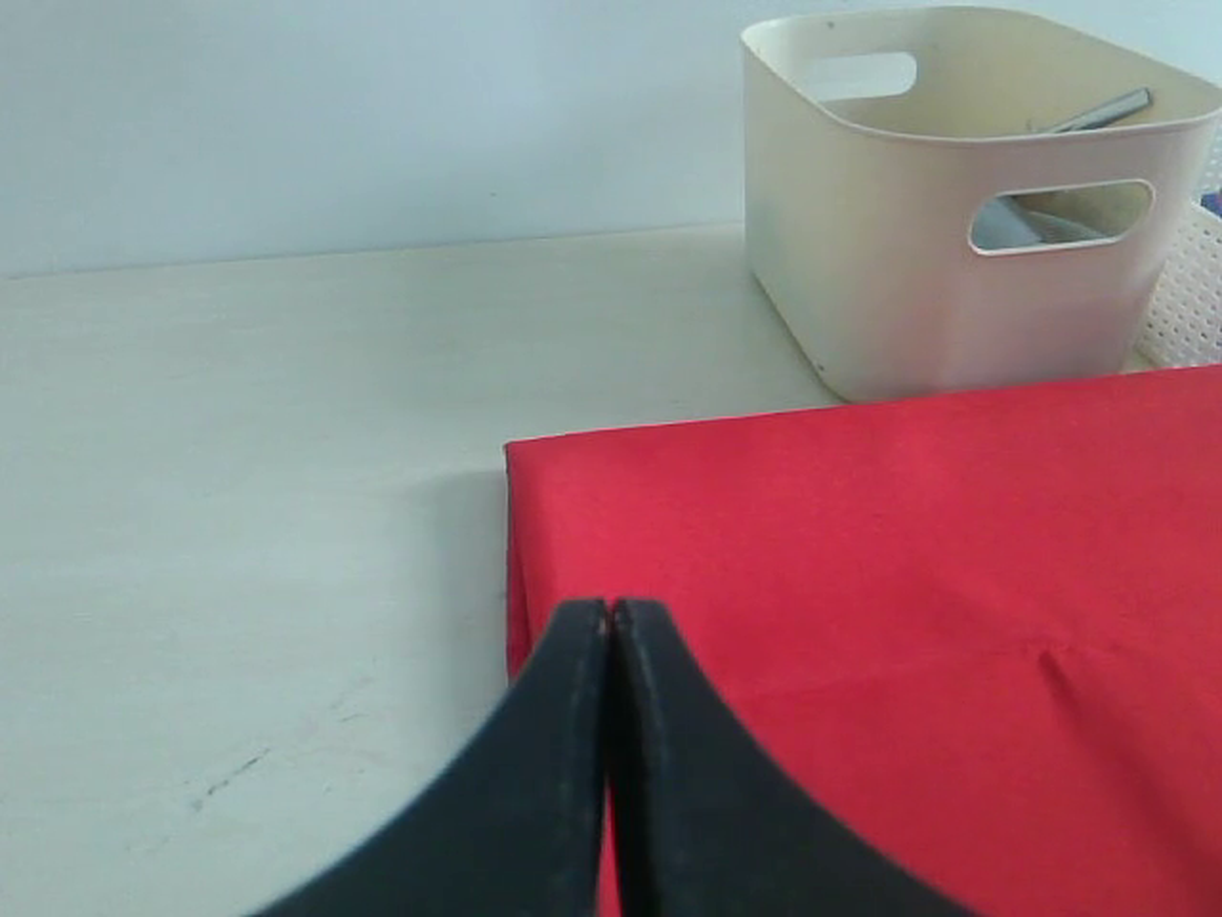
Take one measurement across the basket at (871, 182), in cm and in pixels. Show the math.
True size: about 23.1 cm
Edge pixels: (746, 207), (1189, 199)
Apparent size = sqrt((1189 - 746)^2 + (207 - 199)^2) = 443 px
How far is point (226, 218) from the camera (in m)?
0.64
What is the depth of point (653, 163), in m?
0.65
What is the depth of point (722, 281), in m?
0.60
